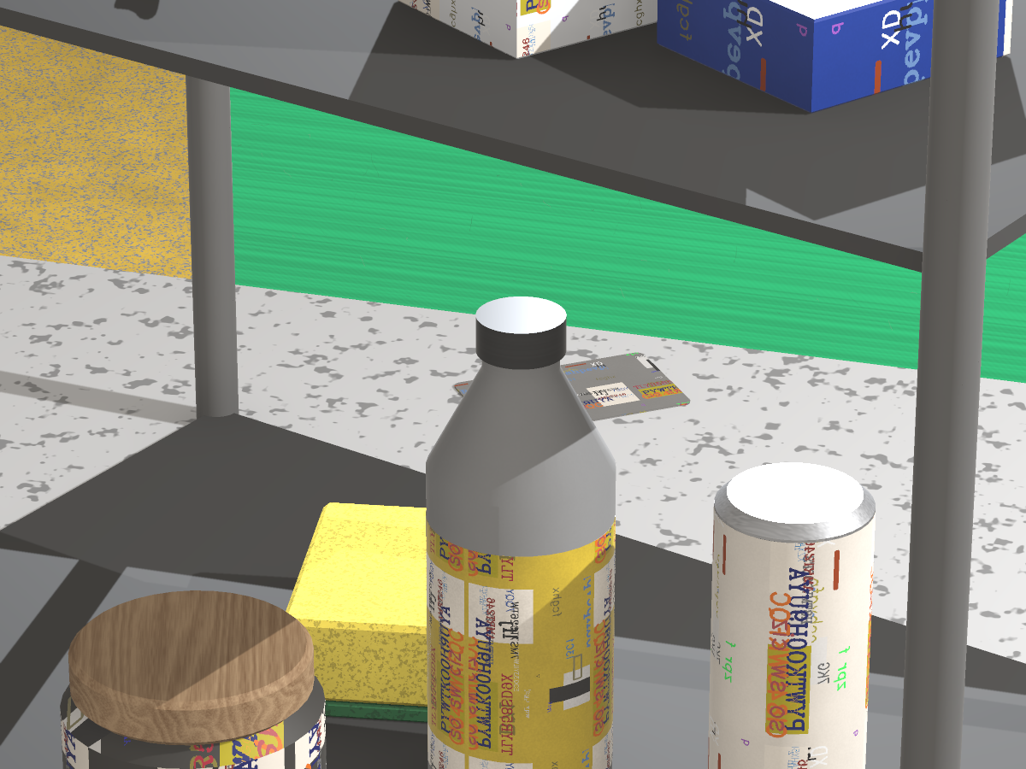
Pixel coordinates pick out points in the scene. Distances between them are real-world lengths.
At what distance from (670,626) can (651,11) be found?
343 mm

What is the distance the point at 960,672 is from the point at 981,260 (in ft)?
0.42

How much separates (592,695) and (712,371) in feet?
1.27

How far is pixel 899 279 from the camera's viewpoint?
221.9 cm

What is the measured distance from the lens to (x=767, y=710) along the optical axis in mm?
1469

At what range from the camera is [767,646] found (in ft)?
4.79

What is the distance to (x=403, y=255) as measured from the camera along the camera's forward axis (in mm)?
2294

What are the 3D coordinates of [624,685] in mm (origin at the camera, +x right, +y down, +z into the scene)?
(41, 109, 1620)

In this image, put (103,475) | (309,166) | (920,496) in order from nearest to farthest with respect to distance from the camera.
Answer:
(920,496) → (103,475) → (309,166)

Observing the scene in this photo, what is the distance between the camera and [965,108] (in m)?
1.20

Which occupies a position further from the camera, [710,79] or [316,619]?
[316,619]

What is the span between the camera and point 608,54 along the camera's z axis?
1367mm

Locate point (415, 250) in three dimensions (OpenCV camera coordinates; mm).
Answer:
(-50, -69, 2291)

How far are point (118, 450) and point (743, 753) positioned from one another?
41.6 cm

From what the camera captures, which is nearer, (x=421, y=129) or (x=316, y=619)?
(x=421, y=129)

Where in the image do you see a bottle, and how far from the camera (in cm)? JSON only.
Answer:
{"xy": [520, 560], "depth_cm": 147.7}

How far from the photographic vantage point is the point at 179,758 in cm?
132.3

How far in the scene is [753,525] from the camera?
1.45 m
